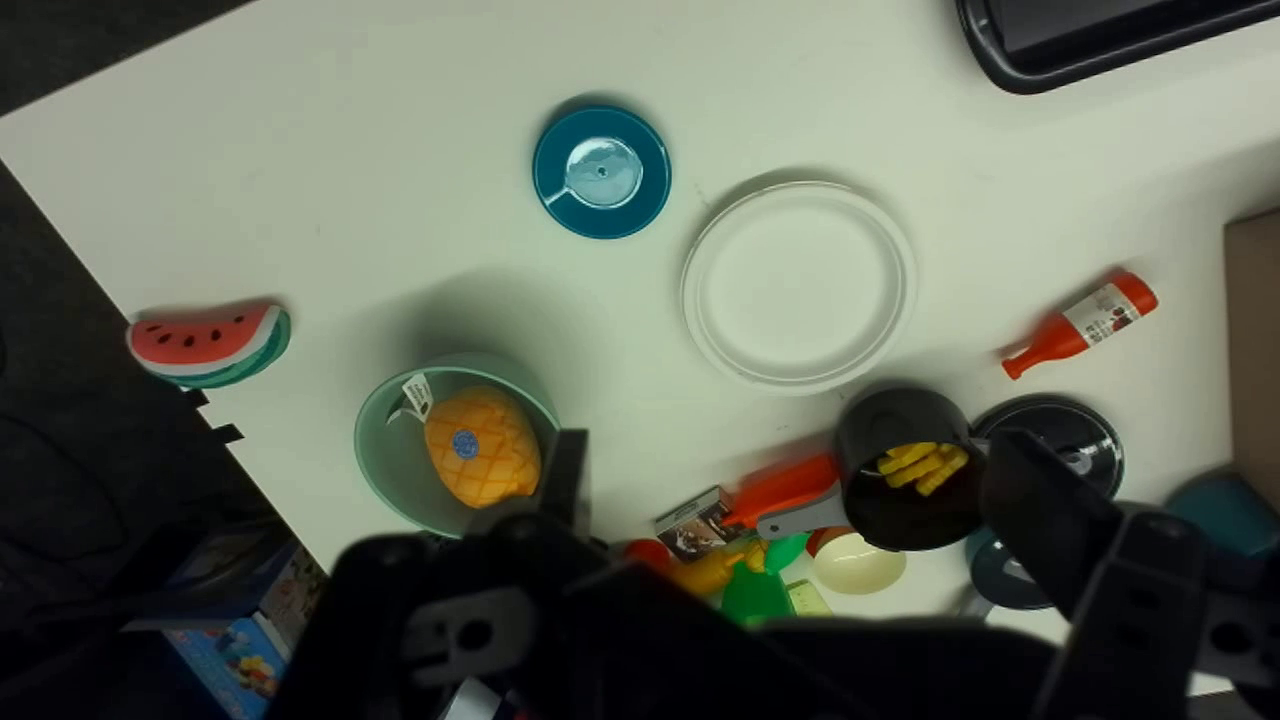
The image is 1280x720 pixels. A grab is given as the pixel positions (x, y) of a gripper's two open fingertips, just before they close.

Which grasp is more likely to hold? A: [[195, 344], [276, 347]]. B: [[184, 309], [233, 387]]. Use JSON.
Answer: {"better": "B", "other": "too_narrow"}

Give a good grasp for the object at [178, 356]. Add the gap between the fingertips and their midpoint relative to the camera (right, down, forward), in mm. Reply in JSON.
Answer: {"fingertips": [[188, 303], [235, 393]], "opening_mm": 85, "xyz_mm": [-352, -10, 601]}

